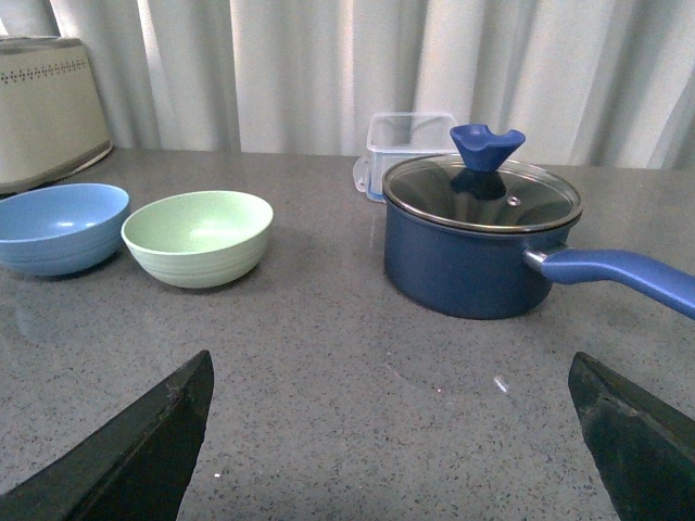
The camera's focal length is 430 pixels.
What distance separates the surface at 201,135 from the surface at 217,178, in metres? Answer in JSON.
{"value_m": 0.166}

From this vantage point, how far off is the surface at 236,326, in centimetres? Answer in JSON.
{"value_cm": 35.6}

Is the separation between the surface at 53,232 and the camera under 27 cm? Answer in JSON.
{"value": false}

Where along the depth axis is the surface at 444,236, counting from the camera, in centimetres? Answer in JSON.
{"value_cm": 33.2}

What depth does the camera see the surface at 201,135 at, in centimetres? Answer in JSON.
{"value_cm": 77.4}

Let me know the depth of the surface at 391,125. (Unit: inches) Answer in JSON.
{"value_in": 29.2}

